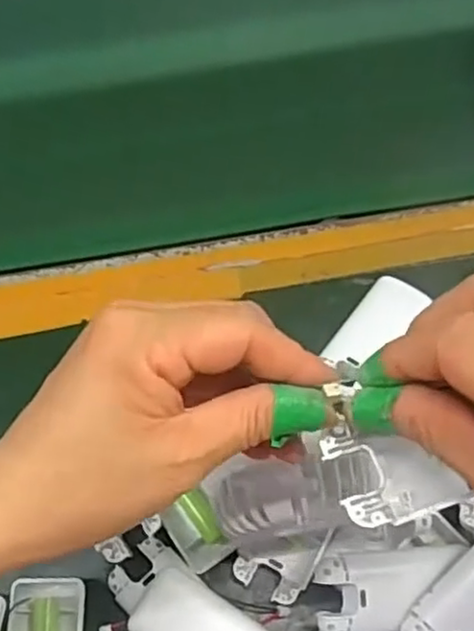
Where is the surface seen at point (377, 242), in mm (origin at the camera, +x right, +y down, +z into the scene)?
(101, -51, 503)

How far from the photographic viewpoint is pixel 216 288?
1.622ft

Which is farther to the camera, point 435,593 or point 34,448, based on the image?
point 435,593

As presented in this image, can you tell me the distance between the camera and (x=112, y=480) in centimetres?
20.6

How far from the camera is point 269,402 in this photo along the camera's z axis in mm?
233

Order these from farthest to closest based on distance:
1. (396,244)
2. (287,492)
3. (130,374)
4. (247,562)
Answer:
(396,244) → (247,562) → (287,492) → (130,374)

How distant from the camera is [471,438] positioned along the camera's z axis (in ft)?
0.711

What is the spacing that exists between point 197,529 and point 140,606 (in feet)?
0.183

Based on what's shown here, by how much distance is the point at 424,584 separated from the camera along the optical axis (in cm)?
35.3

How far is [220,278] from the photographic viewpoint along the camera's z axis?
49.9 centimetres

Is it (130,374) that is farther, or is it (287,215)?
(287,215)

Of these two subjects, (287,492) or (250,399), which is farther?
(287,492)

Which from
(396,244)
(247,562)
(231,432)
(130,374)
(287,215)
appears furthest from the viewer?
(287,215)

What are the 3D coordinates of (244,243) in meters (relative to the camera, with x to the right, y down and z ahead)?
(0.005, -0.052, 0.516)

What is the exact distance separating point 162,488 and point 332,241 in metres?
0.325

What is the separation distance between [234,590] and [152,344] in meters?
0.245

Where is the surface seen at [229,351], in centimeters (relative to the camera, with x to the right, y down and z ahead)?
(-0.3, 1.2, 22.2)

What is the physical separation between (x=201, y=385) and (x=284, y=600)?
0.204 meters

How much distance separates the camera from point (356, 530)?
0.396 m

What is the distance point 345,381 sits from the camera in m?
0.246

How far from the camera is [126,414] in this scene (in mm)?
205

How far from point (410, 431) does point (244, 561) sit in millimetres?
205

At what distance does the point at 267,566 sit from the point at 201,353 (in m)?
0.230
